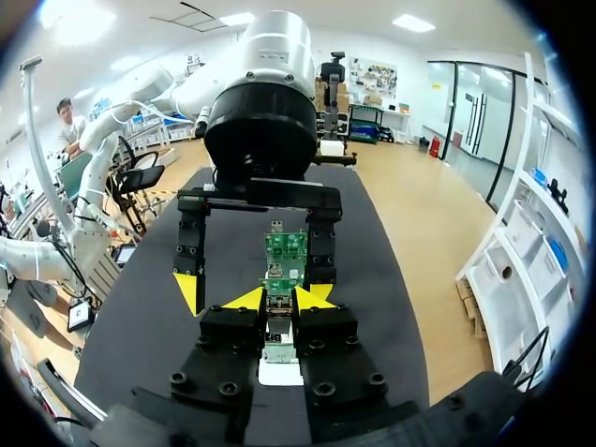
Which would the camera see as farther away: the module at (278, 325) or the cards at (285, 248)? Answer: The cards
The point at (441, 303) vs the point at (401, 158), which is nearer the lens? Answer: The point at (441, 303)
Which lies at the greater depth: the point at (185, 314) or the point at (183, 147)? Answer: The point at (183, 147)
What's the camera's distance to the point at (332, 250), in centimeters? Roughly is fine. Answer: 16 cm
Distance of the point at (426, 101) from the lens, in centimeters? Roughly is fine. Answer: 317 cm
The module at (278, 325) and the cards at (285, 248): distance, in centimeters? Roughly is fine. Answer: 18 cm
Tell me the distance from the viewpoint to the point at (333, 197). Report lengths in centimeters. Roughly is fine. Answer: 16 cm
